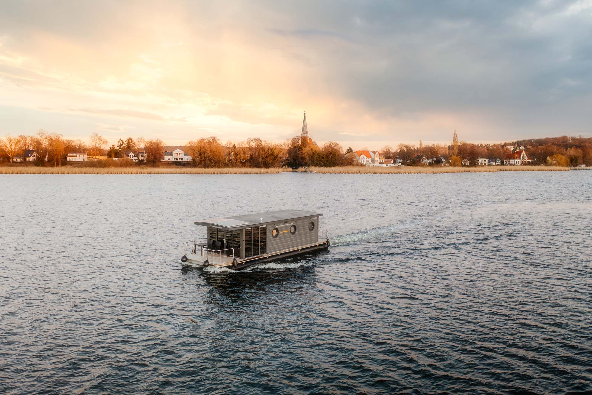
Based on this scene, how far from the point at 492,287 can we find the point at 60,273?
3180cm

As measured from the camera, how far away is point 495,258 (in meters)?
34.1

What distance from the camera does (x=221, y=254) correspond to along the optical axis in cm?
3228

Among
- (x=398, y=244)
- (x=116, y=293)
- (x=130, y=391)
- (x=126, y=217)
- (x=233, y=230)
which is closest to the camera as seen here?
(x=130, y=391)

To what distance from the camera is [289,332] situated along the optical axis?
789 inches

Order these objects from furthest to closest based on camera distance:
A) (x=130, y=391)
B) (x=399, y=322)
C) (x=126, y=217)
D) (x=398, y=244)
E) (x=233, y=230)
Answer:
(x=126, y=217), (x=398, y=244), (x=233, y=230), (x=399, y=322), (x=130, y=391)

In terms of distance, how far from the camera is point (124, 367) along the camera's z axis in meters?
16.6

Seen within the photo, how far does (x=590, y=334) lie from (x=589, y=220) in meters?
42.8

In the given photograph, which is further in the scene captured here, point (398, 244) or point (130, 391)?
point (398, 244)

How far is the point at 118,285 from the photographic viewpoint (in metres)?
26.9

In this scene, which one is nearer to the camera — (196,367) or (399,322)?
(196,367)

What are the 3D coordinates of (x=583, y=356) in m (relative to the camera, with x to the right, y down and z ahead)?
(13.05, 7.19, 17.44)

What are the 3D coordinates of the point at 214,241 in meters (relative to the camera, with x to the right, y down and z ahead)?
(-7.12, 3.78, 33.38)

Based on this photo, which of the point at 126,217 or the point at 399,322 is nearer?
the point at 399,322

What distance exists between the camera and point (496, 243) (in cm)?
3984

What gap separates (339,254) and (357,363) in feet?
62.7

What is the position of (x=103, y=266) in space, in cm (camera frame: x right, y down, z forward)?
(-1593, 571, 3175)

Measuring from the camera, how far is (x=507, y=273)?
96.7ft

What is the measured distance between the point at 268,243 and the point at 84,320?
15426 millimetres

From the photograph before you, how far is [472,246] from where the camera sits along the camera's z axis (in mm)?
38812

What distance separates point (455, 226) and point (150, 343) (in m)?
42.0

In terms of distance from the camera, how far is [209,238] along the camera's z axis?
33.8 metres

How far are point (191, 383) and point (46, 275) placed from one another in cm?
2030
